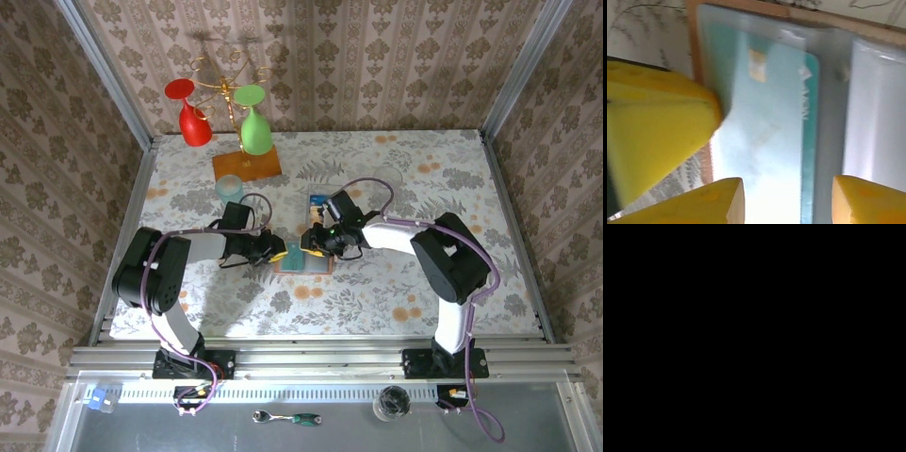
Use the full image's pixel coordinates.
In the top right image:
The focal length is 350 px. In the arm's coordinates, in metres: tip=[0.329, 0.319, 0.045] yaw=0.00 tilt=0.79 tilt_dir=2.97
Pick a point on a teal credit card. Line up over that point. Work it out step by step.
Teal credit card: at (765, 106)
Going straight down, the gripper lands at: (842, 155)
Gap right in the picture ~ -0.030 m
Gap up in the picture ~ 0.009 m
Picture right, in the arm's axes = (cos(yaw), sin(yaw)) = (cos(0.00), sin(0.00)) = (1.000, 0.000)
Picture up, in the arm's axes = (-sin(yaw), cos(yaw)) = (0.000, 1.000)
Move = gap right * picture right + gap up * picture up = -0.030 * (1.000, 0.000) + 0.009 * (0.000, 1.000) = (-0.030, 0.009) m
New position = tip + move = (0.329, 0.319) + (-0.030, 0.009) = (0.299, 0.328) m
Length of the move = sqrt((-0.030)**2 + 0.009**2) = 0.031 m
Lined up already (within 0.02 m)? 0.031 >= 0.02, so no
